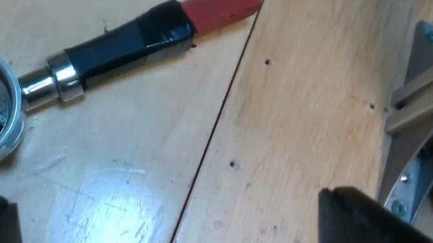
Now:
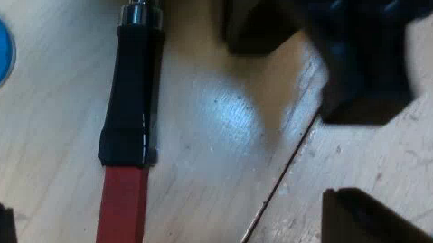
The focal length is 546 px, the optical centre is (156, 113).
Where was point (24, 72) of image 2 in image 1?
out of view
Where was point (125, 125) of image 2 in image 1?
out of view
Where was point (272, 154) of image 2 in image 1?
out of view
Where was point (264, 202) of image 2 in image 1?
out of view
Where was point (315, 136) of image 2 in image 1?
out of view
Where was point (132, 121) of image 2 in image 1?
out of view
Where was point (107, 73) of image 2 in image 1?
out of view
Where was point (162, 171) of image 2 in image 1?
out of view
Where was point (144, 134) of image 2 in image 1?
out of view
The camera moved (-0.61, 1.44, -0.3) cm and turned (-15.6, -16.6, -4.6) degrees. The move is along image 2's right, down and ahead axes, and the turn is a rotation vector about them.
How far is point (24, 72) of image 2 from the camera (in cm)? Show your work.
Same point in image 1: out of view, so can't triangulate
Estimated depth ≈ 30.3 cm
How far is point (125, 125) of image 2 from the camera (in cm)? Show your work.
Same point in image 1: out of view, so can't triangulate
Estimated depth ≈ 27.2 cm
